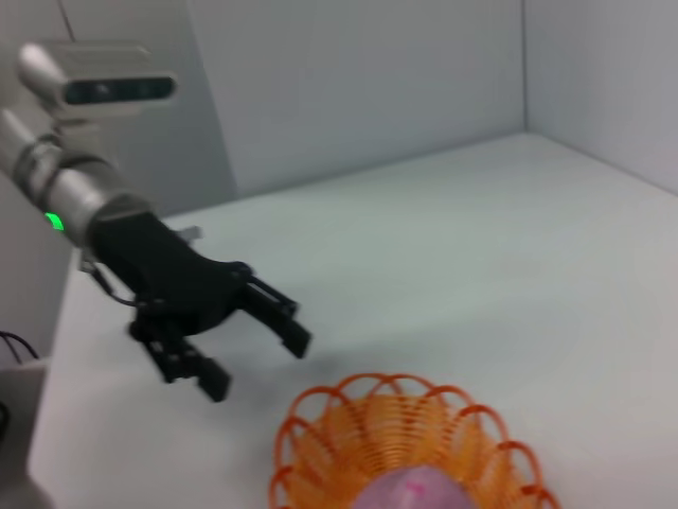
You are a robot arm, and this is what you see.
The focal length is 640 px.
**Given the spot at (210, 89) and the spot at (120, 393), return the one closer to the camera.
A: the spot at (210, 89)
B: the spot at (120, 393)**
B

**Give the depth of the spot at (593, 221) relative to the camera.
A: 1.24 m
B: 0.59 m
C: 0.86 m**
B

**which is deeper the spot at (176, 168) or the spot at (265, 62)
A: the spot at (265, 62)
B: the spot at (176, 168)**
B

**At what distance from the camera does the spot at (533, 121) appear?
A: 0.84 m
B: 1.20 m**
A

